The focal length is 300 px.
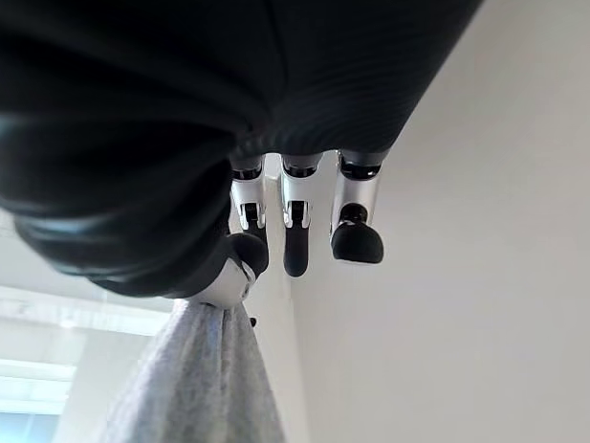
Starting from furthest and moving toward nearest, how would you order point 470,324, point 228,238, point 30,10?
point 470,324, point 228,238, point 30,10

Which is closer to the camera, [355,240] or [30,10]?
[30,10]

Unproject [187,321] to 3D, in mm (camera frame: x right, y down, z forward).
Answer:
(-28, 26, 76)

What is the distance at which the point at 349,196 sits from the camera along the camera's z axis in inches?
5.52

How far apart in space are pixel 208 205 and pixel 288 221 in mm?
96

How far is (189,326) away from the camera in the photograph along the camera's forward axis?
75mm

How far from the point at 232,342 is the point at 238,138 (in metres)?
0.052

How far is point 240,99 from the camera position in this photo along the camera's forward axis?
2.57 inches

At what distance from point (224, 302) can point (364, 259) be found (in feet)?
0.189

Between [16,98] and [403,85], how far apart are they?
3.05 inches

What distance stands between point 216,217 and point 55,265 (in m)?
0.035

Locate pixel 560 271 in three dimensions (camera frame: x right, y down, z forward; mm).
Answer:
(341, 65, 406)

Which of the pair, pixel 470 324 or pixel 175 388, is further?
pixel 470 324

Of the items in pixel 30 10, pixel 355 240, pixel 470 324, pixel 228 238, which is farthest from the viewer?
pixel 470 324

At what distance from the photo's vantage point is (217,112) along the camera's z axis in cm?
6.3

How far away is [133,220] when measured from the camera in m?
0.056

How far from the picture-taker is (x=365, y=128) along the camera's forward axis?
95 mm

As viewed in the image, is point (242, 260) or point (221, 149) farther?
point (242, 260)

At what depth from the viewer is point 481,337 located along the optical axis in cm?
46.8

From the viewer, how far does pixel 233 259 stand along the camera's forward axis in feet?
0.278

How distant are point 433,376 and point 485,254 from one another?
0.726 feet

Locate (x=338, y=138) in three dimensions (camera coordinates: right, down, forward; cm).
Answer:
(1.4, -2.7, 10.0)

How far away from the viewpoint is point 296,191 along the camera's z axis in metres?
0.151
